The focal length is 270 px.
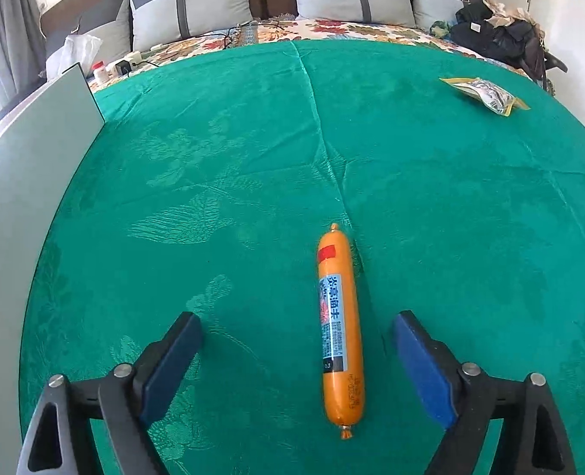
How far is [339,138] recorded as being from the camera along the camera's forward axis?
0.20 meters

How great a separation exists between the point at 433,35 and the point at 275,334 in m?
1.32

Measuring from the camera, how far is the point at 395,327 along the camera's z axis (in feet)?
0.35

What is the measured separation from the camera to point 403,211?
6.01 inches

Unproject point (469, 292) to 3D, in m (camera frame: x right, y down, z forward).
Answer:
(0.097, 0.030, 0.119)

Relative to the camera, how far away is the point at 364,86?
256 mm

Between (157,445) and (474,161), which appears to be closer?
(157,445)

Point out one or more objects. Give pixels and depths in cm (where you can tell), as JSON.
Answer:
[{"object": "grey-green board", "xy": [11, 204]}, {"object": "green cloth", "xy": [247, 187], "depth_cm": 17.1}, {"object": "orange sausage stick", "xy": [339, 329], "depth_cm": 10.2}, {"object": "yellow snack packet", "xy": [486, 95], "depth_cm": 22.2}]

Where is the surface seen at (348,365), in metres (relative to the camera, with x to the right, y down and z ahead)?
(0.022, 0.051, 0.095)

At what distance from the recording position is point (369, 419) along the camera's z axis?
0.09 m

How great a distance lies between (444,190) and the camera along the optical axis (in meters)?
0.16

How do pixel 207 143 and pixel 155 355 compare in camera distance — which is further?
pixel 207 143

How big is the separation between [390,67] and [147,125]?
32.2 cm

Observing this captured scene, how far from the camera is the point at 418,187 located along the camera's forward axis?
6.45 inches

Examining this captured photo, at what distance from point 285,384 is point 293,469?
4.1cm

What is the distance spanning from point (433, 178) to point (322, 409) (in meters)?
0.16

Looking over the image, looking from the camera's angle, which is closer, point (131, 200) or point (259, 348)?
point (259, 348)

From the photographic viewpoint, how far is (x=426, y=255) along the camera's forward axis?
135 millimetres
